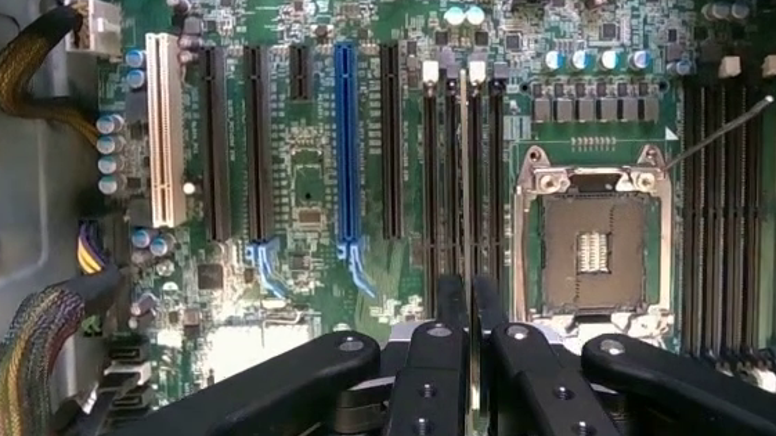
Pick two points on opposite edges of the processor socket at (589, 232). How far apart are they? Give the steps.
Physical span ≈ 7.8 cm
Edges: (512, 232), (671, 232)
Apparent span = 671 - 512 = 159 px
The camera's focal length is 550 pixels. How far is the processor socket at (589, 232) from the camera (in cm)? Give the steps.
Distance from the camera = focal length * physical span / apparent span = 550 * 7.8 / 159 = 27.0 cm
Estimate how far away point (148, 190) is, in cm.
25.6
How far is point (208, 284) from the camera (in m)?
0.26
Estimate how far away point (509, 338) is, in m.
0.11
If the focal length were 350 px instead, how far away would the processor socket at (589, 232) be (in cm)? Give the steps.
Distance from the camera = focal length * physical span / apparent span = 350 * 7.8 / 159 = 17.2 cm
